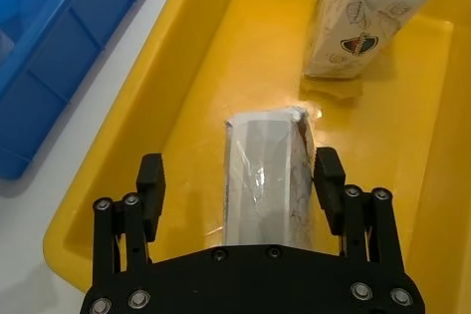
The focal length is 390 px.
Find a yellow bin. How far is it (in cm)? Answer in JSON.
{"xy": [421, 115], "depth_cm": 24.7}
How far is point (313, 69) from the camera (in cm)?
24.8
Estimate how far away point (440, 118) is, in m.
0.238
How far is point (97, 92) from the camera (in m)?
0.281
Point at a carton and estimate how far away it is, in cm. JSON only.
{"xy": [268, 184], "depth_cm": 14.6}
